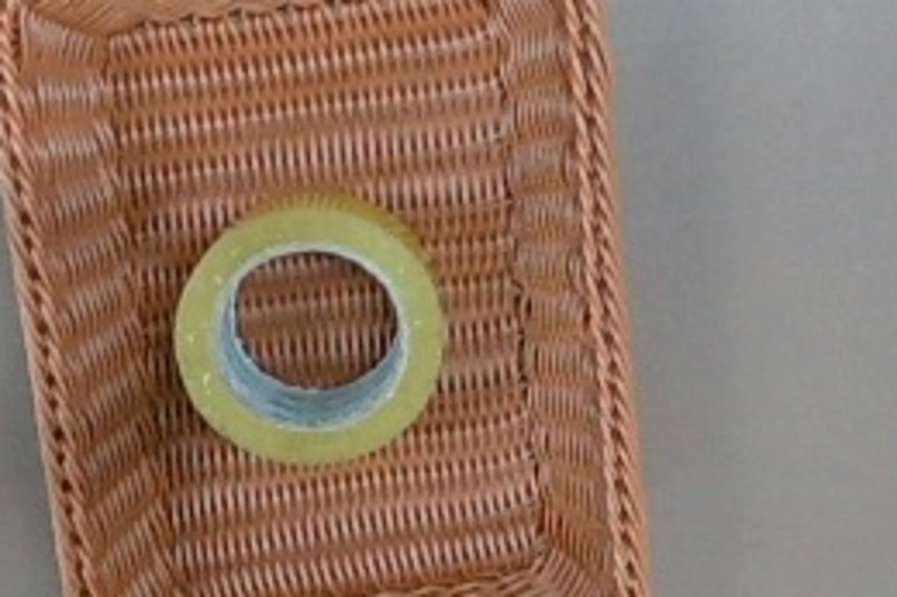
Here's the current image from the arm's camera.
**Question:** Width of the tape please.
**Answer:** roughly 112 mm

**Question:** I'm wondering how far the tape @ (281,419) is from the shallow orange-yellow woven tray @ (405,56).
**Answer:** roughly 166 mm

